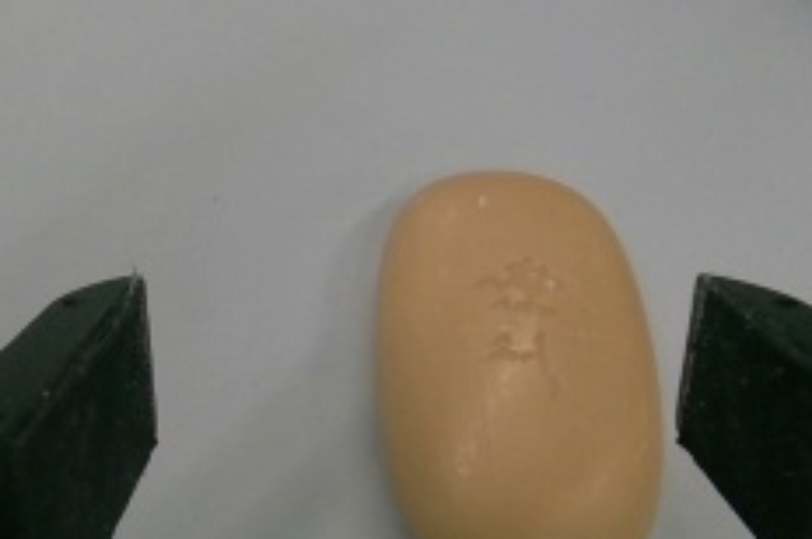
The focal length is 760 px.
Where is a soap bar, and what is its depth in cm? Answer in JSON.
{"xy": [519, 390], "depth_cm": 14.6}
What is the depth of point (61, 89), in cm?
21.5
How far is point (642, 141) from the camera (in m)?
0.209
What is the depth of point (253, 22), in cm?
23.0
